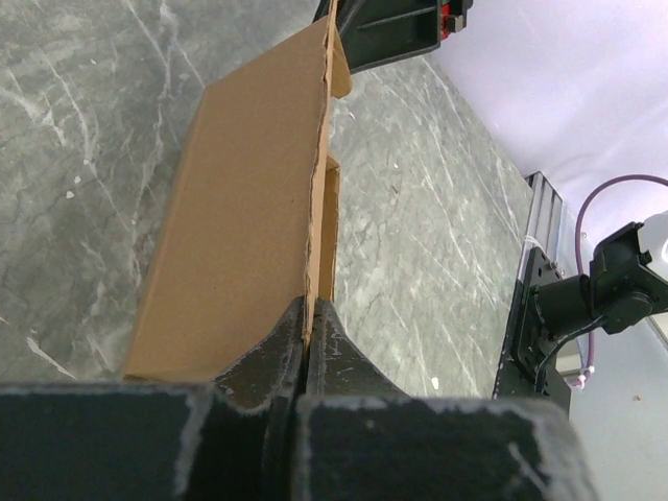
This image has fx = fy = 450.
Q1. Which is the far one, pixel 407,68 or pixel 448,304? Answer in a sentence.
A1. Pixel 407,68 sits farther back.

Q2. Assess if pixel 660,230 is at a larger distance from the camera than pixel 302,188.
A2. yep

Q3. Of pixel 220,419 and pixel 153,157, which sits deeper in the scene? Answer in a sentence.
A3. Pixel 153,157, it's more distant.

